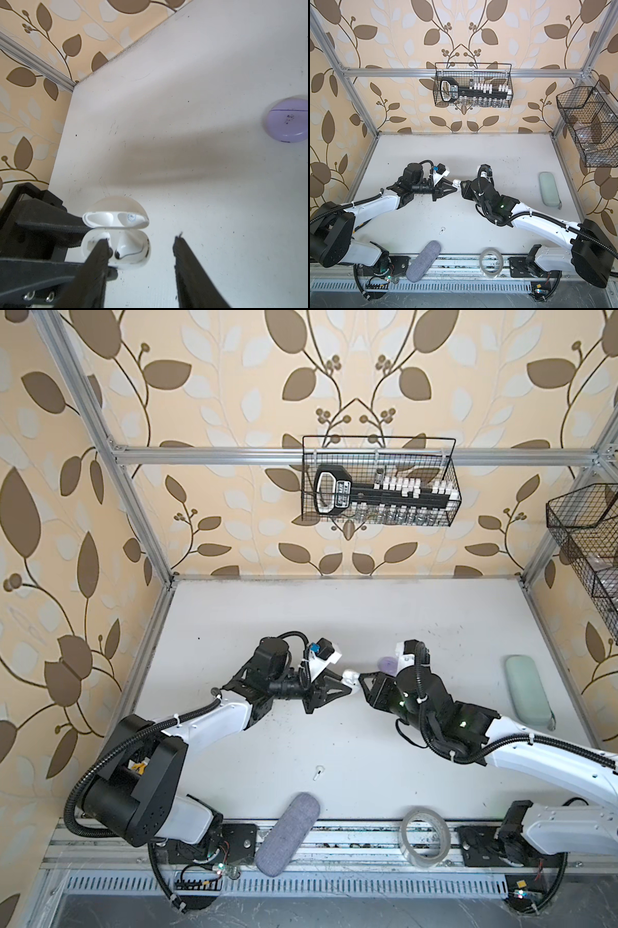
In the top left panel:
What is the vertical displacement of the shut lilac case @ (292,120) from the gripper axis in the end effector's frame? 1.1 inches up
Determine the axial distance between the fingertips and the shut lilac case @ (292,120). Roughly 4.9 inches
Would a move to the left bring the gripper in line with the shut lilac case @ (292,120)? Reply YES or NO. NO
